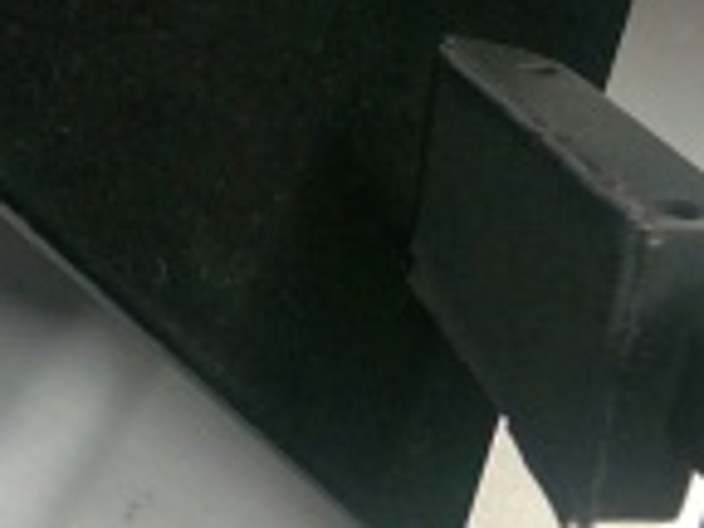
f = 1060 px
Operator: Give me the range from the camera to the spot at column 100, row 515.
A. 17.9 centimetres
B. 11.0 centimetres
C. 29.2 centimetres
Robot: B. 11.0 centimetres
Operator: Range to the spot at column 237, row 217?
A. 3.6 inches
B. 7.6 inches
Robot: A. 3.6 inches
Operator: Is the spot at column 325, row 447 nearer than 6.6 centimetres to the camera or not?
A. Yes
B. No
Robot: B. No
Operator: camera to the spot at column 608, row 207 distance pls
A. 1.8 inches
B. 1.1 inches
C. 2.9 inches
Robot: C. 2.9 inches
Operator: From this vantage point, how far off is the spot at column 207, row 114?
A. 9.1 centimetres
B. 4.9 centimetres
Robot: A. 9.1 centimetres
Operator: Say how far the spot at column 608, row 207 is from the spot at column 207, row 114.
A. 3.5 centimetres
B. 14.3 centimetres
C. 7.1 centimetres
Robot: A. 3.5 centimetres
